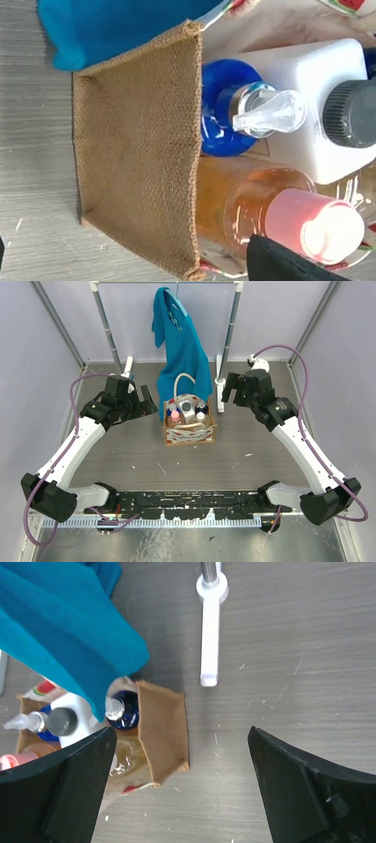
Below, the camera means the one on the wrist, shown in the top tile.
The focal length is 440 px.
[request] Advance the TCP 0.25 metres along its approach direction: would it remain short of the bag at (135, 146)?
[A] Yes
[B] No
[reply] B
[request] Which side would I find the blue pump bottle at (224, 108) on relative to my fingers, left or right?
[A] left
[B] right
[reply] B
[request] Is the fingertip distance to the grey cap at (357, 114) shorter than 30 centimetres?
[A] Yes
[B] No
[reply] A
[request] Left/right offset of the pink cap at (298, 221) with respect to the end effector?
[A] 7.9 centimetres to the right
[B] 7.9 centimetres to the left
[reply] A
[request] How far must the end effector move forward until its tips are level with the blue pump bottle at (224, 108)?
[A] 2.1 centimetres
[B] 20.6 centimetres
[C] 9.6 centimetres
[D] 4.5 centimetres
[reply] C
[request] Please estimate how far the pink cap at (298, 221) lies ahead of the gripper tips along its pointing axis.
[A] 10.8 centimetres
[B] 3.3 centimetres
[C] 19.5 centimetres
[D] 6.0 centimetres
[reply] B
